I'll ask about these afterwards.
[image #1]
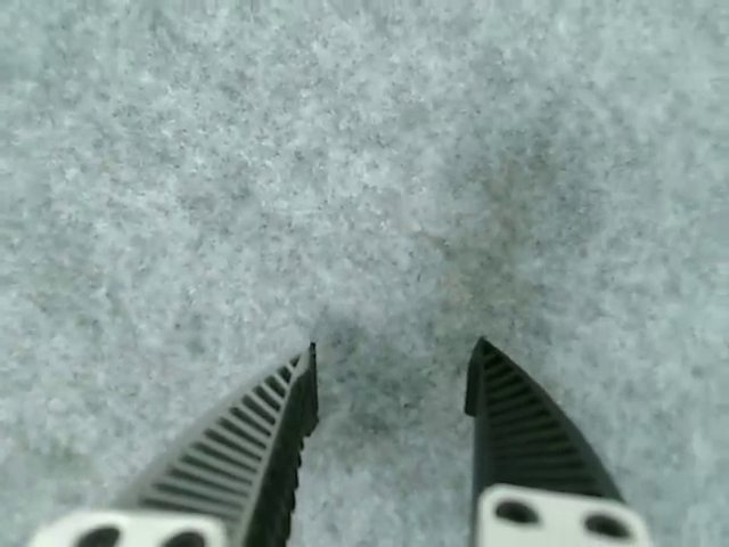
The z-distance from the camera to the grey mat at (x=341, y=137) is 14.5 centimetres.
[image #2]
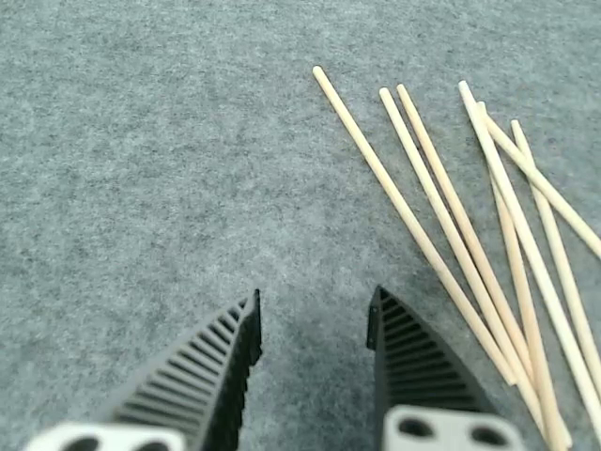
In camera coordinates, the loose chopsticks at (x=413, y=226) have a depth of 20.7 centimetres.
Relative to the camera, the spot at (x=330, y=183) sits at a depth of 21.9 centimetres.
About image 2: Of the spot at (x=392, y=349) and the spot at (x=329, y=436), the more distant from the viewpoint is the spot at (x=329, y=436).
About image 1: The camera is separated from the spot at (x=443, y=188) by 15.1 centimetres.
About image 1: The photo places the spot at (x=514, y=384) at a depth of 10.7 centimetres.
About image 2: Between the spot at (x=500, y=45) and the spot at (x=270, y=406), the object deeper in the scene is the spot at (x=500, y=45).
